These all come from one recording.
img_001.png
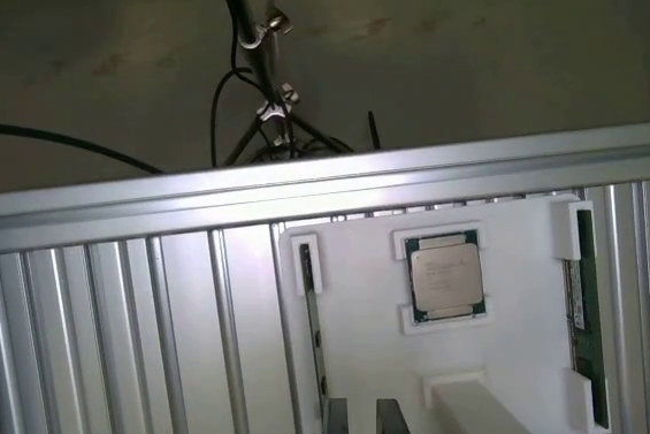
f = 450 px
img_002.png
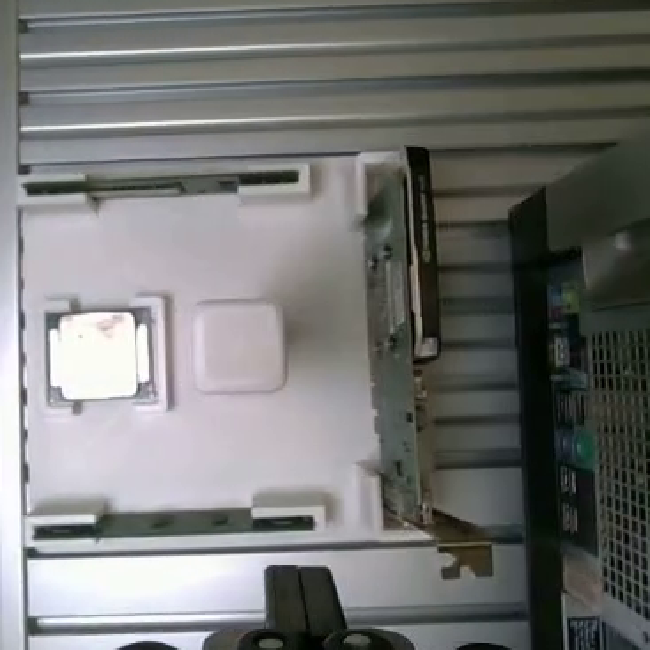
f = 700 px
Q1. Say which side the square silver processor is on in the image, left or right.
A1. Left.

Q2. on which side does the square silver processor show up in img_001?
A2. Right.

